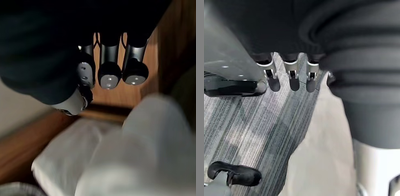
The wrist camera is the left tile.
- Which object has the greater depth, pixel (168,161) or pixel (59,78)?
= pixel (168,161)
- how far is pixel (168,161) from pixel (8,74) in real life
Use centimeters.
= 16.7
- Can you tell how far pixel (159,21) is from the camera? Use centimeters.
= 7.2
- distance camera pixel (28,86)
Use centimeters.
= 7.1
- Say the depth of pixel (17,77). Use centimeters.
= 6.5
- Pixel (8,74): less than 3 cm from camera? Yes or no?
= no
- In this photo, does pixel (41,62) lie less than 2 cm from the point the shot was taken from? Yes or no?
= no
- Measure the straight-line distance from pixel (28,86) to pixel (41,62). Use centimeters.
= 2.4
